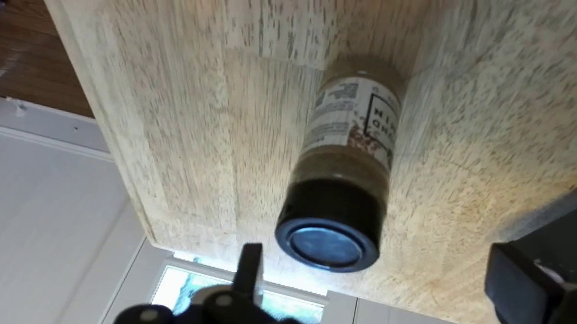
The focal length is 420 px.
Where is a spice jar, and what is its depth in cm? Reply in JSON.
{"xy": [335, 203], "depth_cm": 16.1}
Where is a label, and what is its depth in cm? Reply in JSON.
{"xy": [355, 114], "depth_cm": 18.5}
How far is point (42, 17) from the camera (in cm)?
158.4
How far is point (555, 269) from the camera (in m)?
0.233
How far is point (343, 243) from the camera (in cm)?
16.5
